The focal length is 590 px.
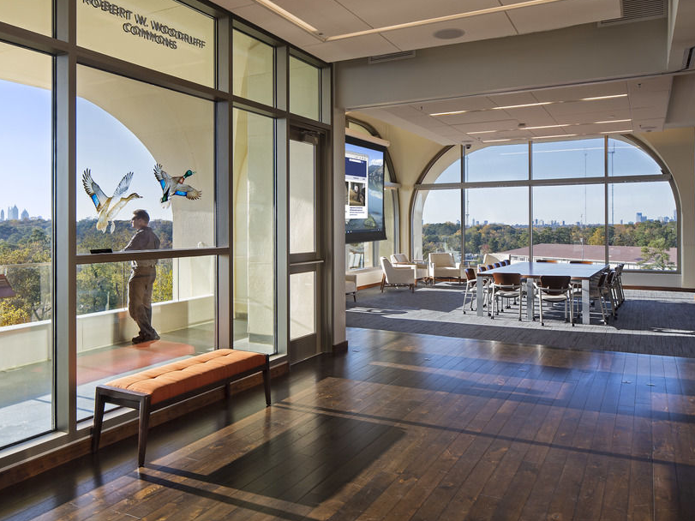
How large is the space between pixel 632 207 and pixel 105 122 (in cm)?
1457

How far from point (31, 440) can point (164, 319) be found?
149cm

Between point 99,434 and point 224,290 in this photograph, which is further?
point 224,290

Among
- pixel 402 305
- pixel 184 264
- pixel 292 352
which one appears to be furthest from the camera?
pixel 402 305

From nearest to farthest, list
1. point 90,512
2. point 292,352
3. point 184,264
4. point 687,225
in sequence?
point 90,512 → point 184,264 → point 292,352 → point 687,225

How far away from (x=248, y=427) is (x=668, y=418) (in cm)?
349

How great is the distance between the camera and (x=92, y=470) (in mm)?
3811

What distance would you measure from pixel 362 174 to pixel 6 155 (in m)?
9.11

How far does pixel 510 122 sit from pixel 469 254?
7.14 metres

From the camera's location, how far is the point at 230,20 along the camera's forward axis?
5.58m

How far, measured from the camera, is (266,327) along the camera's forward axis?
649 cm

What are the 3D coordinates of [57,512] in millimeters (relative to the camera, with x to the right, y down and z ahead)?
(-1611, 1398, 3217)

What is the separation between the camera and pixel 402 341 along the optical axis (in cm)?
841

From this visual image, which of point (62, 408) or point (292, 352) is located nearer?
point (62, 408)

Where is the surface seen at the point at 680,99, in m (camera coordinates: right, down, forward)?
(5.47, -2.64, 9.95)

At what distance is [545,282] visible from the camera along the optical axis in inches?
396

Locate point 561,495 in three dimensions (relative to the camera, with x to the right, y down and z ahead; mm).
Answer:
(1258, 1385, 3535)

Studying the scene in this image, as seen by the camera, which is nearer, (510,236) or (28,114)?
(28,114)

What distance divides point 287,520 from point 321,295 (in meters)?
4.42

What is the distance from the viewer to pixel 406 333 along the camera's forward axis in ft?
29.7

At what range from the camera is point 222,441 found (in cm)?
436

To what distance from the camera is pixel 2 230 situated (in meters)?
3.74

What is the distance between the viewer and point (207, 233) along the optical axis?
555 centimetres
